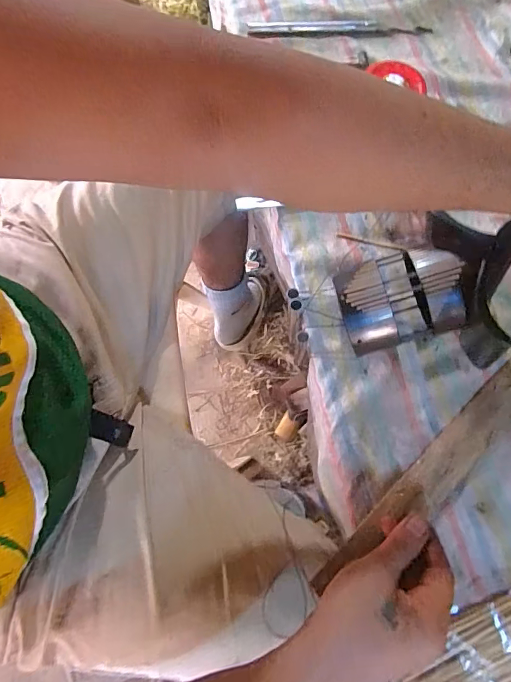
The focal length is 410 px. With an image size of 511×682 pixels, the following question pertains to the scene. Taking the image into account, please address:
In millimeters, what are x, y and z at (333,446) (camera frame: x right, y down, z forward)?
(77, 92, 410)

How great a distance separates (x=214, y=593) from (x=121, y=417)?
7.22 inches

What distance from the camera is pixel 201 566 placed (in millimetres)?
430

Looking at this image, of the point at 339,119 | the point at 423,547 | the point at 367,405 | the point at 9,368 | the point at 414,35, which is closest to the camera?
the point at 339,119

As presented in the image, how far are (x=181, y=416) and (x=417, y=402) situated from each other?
295 mm

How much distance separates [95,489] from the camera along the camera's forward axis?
0.455 m

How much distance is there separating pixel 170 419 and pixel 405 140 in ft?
1.439

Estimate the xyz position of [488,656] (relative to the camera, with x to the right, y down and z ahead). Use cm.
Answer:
(18.7, 23.8, 36.3)

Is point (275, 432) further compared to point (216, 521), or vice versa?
point (275, 432)

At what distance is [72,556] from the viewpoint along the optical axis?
0.433 metres

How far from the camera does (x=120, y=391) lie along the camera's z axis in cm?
47.6

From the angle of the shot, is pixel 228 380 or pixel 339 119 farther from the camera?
pixel 228 380

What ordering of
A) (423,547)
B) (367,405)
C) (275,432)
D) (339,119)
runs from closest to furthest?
(339,119), (423,547), (367,405), (275,432)

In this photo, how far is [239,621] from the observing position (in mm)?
412

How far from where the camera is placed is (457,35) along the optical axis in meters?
0.447

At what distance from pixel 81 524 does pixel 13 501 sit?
16.6cm

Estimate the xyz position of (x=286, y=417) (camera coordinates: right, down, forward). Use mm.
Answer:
(73, 145, 928)

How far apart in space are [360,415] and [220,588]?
19.7 cm

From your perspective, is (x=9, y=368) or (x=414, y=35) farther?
(x=414, y=35)

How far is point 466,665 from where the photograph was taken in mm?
362

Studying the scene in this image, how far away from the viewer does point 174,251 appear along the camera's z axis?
55.4cm

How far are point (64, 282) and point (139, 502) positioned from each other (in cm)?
24.6

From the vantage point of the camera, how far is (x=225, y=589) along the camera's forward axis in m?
0.420
